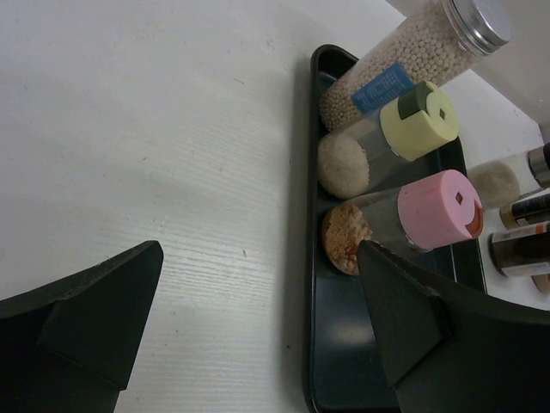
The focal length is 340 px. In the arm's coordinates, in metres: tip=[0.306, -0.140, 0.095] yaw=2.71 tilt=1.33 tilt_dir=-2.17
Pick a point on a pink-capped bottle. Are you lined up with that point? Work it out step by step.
Pink-capped bottle: pixel (434, 211)
Where the gripper would land if lowered vertically: (189, 280)
Offset right in the image ≈ 0.115 m
Offset up in the image ≈ 0.037 m
Image right, in the arm's axes = (cos(yaw), sin(yaw)) = (cos(2.71), sin(2.71)) = (-0.908, 0.418)
Image up, in the arm's axes = (-sin(yaw), cos(yaw)) = (-0.418, -0.908)
Move = offset right × image right + offset up × image up = 0.115 × (-0.908, 0.418) + 0.037 × (-0.418, -0.908) = (-0.120, 0.014) m
Goal = tip + move = (0.306, -0.140) + (-0.120, 0.014) = (0.186, -0.126) m
Length of the move = √((-0.120)² + 0.014²) = 0.121 m
Lined up (within 0.02 m)? 0.121 ≥ 0.02, so no
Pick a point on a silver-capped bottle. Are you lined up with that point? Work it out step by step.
Silver-capped bottle: pixel (412, 48)
Where the gripper would land if lowered vertically: (189, 280)
Offset right in the image ≈ 0.113 m
Offset up in the image ≈ 0.162 m
Image right, in the arm's axes = (cos(yaw), sin(yaw)) = (cos(2.71), sin(2.71)) = (-0.908, 0.418)
Image up, in the arm's axes = (-sin(yaw), cos(yaw)) = (-0.418, -0.908)
Move = offset right × image right + offset up × image up = 0.113 × (-0.908, 0.418) + 0.162 × (-0.418, -0.908) = (-0.170, -0.100) m
Goal = tip + move = (0.306, -0.140) + (-0.170, -0.100) = (0.136, -0.240) m
Length of the move = √((-0.170)² + (-0.100)²) = 0.197 m
Lined up (within 0.02 m)? 0.197 ≥ 0.02, so no
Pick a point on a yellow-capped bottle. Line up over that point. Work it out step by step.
Yellow-capped bottle: pixel (421, 120)
Where the gripper would land if lowered vertically: (189, 280)
Offset right in the image ≈ 0.109 m
Offset up in the image ≈ 0.099 m
Image right, in the arm's axes = (cos(yaw), sin(yaw)) = (cos(2.71), sin(2.71)) = (-0.908, 0.418)
Image up, in the arm's axes = (-sin(yaw), cos(yaw)) = (-0.418, -0.908)
Move = offset right × image right + offset up × image up = 0.109 × (-0.908, 0.418) + 0.099 × (-0.418, -0.908) = (-0.140, -0.044) m
Goal = tip + move = (0.306, -0.140) + (-0.140, -0.044) = (0.166, -0.184) m
Length of the move = √((-0.140)² + (-0.044)²) = 0.147 m
Lined up before moving (within 0.02 m)? 0.147 ≥ 0.02, so no
